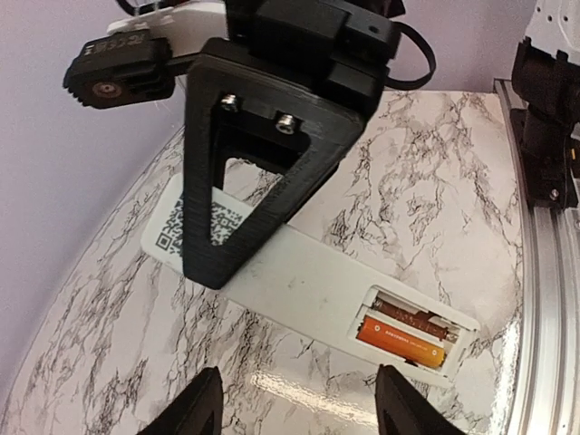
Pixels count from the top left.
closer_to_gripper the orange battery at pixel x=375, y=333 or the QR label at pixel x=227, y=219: the orange battery
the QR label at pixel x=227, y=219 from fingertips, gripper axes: left 2.7 cm, then up 4.3 cm, then forward 3.8 cm
